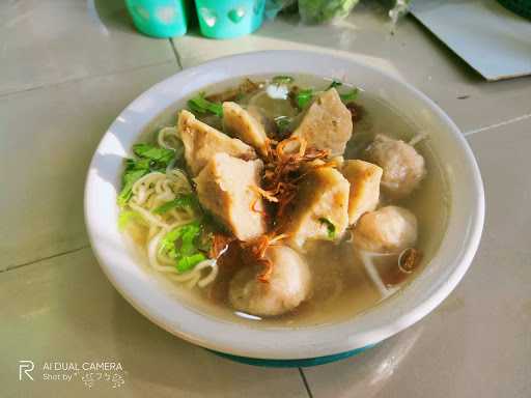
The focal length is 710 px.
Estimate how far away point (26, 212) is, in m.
0.420
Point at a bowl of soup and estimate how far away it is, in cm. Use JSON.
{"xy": [284, 206], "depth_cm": 37.0}
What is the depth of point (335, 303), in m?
0.350
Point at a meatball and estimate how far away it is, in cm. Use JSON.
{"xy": [276, 287], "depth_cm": 33.6}
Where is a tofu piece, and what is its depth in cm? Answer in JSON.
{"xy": [233, 194], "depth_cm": 35.0}
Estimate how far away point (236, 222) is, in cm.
35.4
